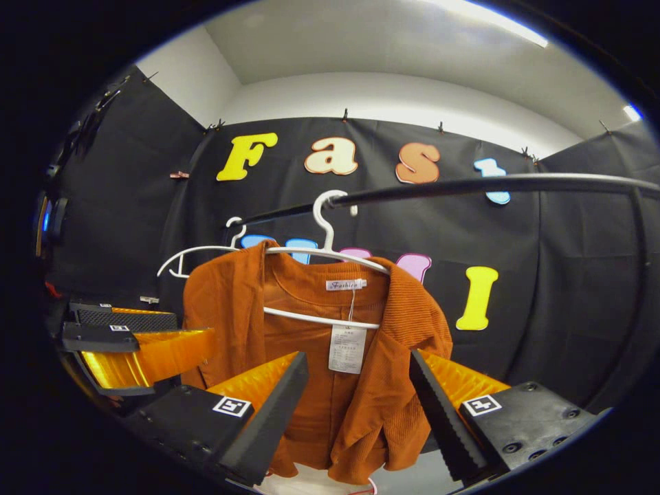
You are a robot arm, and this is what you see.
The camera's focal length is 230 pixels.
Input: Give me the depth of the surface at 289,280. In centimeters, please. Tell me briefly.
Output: 28.8 cm from the camera.
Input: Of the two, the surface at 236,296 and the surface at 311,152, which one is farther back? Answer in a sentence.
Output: That would be the surface at 311,152.
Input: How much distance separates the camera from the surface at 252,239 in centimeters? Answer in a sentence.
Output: It's roughly 82.4 cm from the lens.
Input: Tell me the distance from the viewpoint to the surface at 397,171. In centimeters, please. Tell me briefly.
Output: Maybe 84.6 cm.
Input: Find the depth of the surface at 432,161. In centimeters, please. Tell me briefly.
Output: Estimated at 84.1 cm.
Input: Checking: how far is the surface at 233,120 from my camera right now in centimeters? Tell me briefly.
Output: 125.7 cm, roughly.
